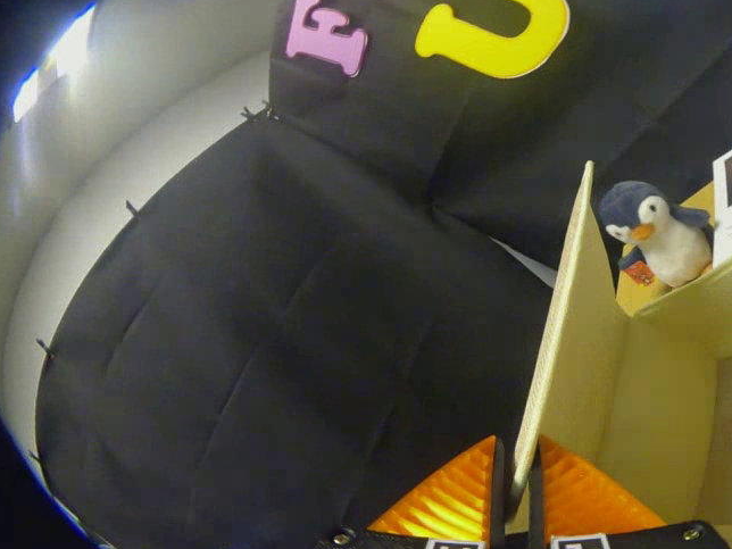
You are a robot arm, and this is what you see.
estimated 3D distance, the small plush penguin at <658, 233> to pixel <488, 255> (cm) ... 70.5
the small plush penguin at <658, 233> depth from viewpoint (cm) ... 40.5
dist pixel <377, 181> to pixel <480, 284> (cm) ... 50.3
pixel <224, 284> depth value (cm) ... 96.8
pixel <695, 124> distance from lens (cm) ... 48.1
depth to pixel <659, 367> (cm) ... 26.4
